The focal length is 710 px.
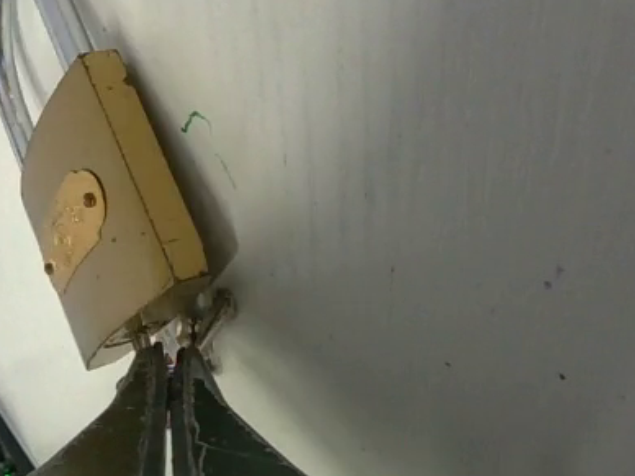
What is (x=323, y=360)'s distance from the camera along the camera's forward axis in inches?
4.94

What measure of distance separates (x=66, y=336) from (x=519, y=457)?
0.212m

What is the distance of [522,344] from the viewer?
0.089 m

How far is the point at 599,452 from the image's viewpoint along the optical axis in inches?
3.41

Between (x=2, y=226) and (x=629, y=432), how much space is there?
26.7 cm

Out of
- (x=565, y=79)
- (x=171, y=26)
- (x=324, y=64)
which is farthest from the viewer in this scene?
(x=171, y=26)

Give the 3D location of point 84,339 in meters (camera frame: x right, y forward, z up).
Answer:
(-0.053, 0.154, -0.023)

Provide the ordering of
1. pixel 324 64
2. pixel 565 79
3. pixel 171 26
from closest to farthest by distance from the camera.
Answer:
pixel 565 79
pixel 324 64
pixel 171 26

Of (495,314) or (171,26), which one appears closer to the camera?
(495,314)

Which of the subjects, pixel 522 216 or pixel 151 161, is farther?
pixel 151 161

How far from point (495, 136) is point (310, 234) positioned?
1.57 inches

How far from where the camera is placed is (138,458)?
82 millimetres

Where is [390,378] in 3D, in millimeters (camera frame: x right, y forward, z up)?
(11, 113, -22)

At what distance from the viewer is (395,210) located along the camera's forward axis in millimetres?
98

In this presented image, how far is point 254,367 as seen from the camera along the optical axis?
14.7 cm

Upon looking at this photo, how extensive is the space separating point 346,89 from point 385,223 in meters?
0.019

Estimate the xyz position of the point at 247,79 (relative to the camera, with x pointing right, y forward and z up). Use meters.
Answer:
(-0.011, 0.113, 0.025)

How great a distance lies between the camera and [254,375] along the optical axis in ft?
0.486

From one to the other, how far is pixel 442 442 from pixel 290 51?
0.061m

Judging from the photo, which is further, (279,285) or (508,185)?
(279,285)

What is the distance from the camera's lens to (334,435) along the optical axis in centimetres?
13.2

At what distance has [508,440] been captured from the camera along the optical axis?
0.319 ft

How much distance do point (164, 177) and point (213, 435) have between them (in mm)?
59
